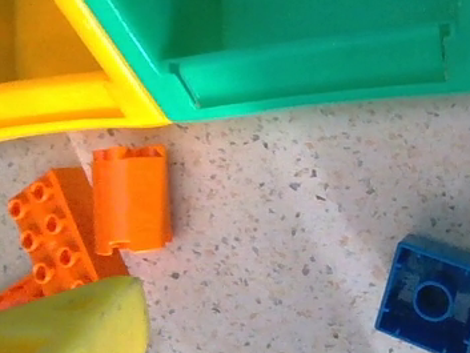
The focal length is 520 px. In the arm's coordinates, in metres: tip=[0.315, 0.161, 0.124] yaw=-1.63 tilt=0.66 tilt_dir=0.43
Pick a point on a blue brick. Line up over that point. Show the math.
Blue brick: at (434, 299)
Going straight down, the gripper lands at: (412, 232)
Gap right in the picture ~ 0.007 m
Gap up in the picture ~ -0.022 m
Picture right, in the arm's axes = (cos(yaw), sin(yaw)) = (cos(-1.63), sin(-1.63)) = (-0.059, -0.998)
Picture up, in the arm's axes = (-sin(yaw), cos(yaw)) = (0.998, -0.059)
Move = gap right * picture right + gap up * picture up = 0.007 * (-0.059, -0.998) + (-0.022) * (0.998, -0.059) = (-0.022, -0.006) m
Goal = tip + move = (0.315, 0.161) + (-0.022, -0.006) = (0.293, 0.155) m
Length of the move = sqrt((-0.022)**2 + (-0.006)**2) = 0.023 m
Lined up to begin with (within 0.02 m)? 0.023 >= 0.02, so no
